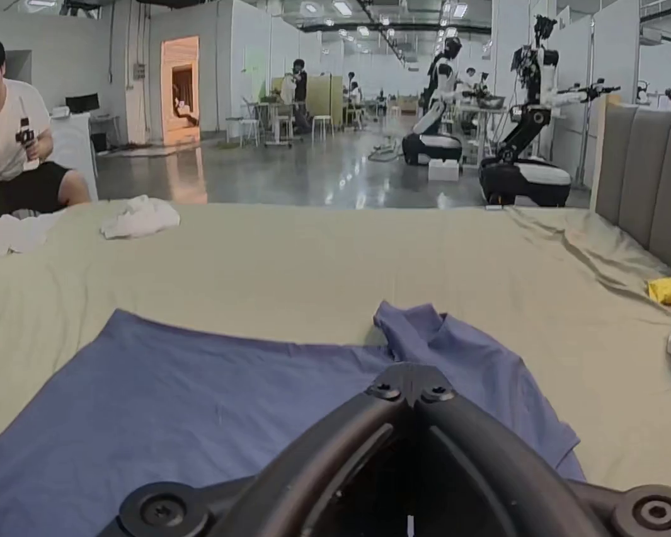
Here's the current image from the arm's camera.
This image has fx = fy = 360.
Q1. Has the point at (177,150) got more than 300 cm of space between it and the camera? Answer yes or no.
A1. yes

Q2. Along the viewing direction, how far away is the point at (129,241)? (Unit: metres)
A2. approximately 0.887 m

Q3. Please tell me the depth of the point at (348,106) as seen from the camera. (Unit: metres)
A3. approximately 6.183 m

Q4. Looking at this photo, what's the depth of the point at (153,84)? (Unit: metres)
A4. approximately 6.328 m

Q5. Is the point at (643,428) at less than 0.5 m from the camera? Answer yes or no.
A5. yes

